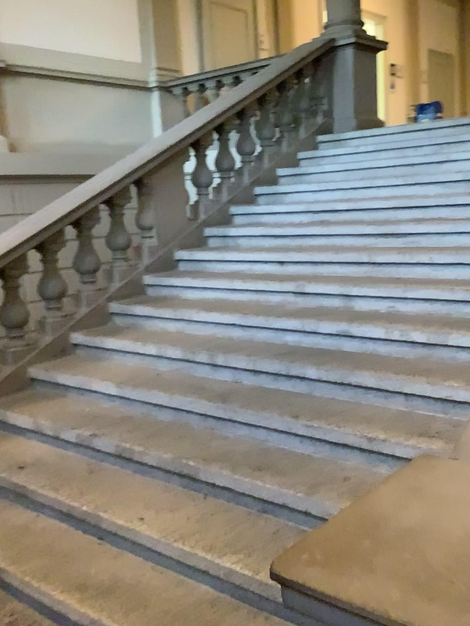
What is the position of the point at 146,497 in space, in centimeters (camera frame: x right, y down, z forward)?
(-38, 80, 297)

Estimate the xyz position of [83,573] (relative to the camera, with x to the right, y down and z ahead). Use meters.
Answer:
(-0.59, 1.02, 2.70)

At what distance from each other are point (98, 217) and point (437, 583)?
4.10 metres

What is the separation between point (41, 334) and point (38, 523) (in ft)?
5.19

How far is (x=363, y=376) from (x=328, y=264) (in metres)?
1.29

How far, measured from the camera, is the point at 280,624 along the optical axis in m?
2.28

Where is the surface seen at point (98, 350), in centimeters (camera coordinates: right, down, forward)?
(-85, 24, 431)

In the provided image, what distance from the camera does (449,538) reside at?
1155 millimetres

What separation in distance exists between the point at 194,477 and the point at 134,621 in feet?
2.36

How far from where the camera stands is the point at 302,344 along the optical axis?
140 inches

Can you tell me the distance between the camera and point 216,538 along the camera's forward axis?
2.60m

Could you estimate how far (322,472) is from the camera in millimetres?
2727

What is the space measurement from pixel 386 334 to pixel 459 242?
0.98 m

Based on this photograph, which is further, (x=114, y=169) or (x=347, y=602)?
(x=114, y=169)

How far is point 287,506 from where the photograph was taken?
8.57ft

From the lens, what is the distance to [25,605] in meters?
2.74

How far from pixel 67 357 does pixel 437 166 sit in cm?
294

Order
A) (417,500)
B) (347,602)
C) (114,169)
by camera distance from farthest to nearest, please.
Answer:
(114,169)
(417,500)
(347,602)

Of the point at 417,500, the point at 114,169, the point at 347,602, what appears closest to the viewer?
the point at 347,602

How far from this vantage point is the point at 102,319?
473 cm

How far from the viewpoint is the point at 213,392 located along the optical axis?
138 inches

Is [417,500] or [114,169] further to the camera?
[114,169]
